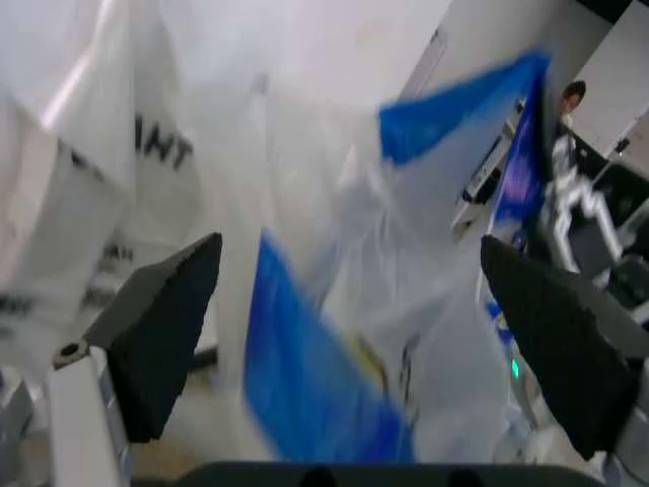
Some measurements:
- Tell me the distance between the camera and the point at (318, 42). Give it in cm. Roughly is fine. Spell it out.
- Forty-six centimetres
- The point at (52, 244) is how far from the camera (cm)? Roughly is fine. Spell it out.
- Thirty-one centimetres
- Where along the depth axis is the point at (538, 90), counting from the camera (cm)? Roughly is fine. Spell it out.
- Twenty-seven centimetres
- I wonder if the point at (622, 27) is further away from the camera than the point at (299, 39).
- Yes
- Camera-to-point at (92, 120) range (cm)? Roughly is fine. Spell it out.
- Twenty-nine centimetres
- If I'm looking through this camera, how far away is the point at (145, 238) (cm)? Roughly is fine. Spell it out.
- Forty-three centimetres
